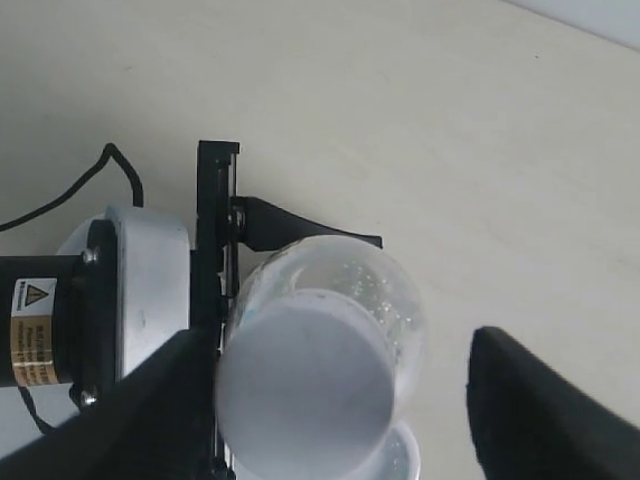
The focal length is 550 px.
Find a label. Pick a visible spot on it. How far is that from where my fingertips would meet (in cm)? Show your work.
Where the fingertips would meet: at (342, 371), depth ~ 12.0 cm
Label: at (35, 293), depth ~ 21.7 cm
Forward = object depth - fingertip depth = 21.7 - 12.0 = 9.7 cm
Right of the fingertips ~ -11.8 cm
Down from the fingertips ~ -0.3 cm
Total distance = sqrt(forward**2 + right**2 + down**2) = sqrt(9.7**2 + (-11.8)**2 + (-0.3)**2) = 15.3 cm
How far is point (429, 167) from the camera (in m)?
0.36
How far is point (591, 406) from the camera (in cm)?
8.5
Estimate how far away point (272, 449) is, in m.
0.11
